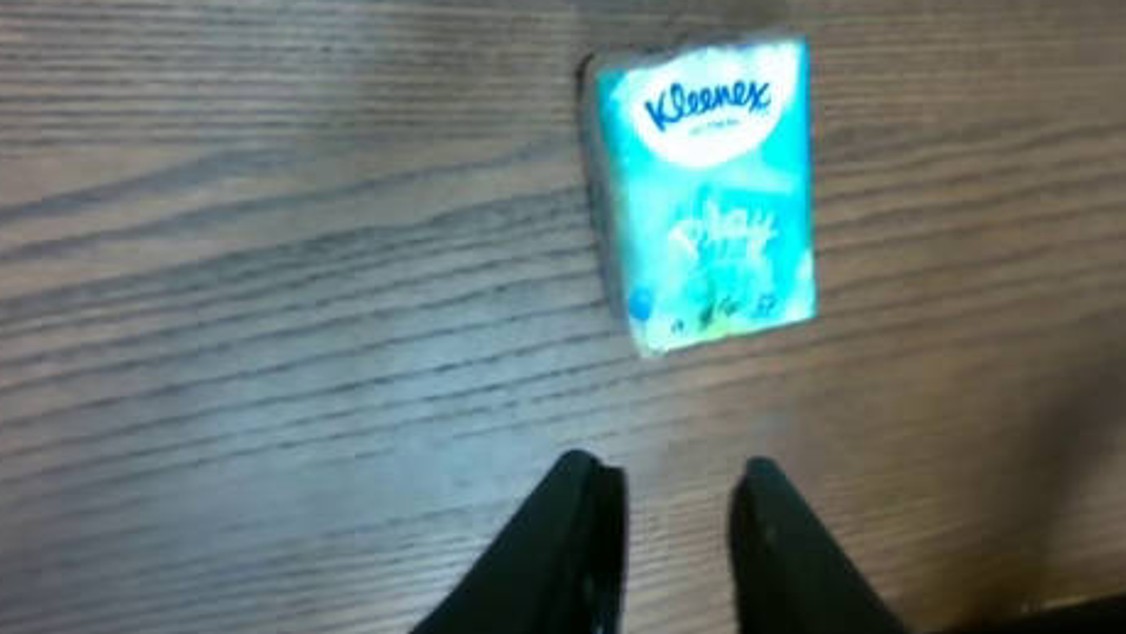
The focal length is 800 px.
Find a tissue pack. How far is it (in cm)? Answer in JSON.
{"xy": [698, 108], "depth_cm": 18.0}
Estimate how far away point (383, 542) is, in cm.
22.9
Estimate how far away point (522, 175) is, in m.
0.205
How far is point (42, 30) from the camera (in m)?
0.166
